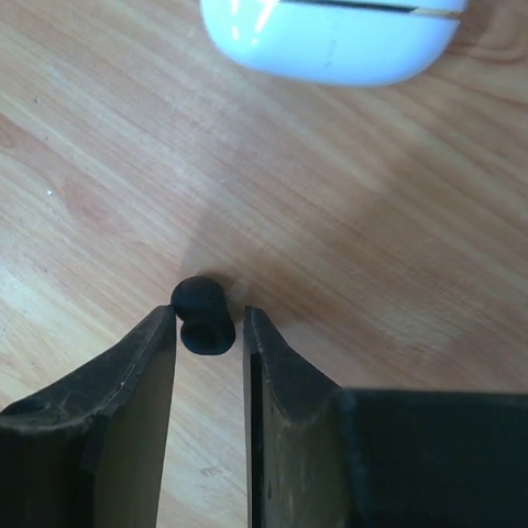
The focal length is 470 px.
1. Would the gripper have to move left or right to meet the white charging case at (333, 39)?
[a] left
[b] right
b
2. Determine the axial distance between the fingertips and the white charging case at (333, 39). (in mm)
8 millimeters
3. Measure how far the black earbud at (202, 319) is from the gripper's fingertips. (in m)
0.001 meters
